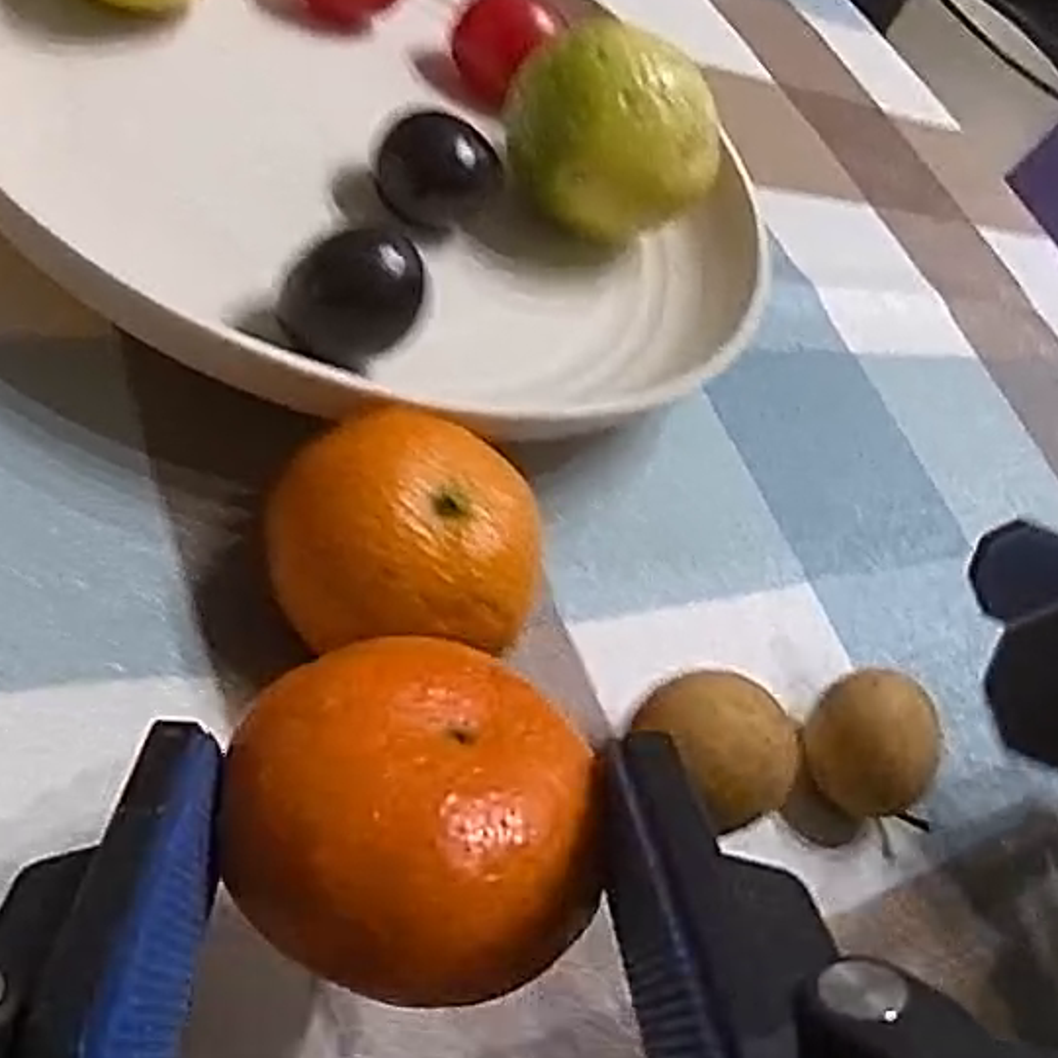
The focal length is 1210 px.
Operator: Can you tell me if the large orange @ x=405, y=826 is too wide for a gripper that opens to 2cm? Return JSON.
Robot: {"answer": true}
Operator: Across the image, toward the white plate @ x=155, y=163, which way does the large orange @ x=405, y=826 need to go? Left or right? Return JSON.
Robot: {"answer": "left"}
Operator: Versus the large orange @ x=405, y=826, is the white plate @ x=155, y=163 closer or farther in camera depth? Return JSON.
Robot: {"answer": "farther"}
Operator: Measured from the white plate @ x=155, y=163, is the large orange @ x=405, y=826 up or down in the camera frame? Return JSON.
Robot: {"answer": "down"}
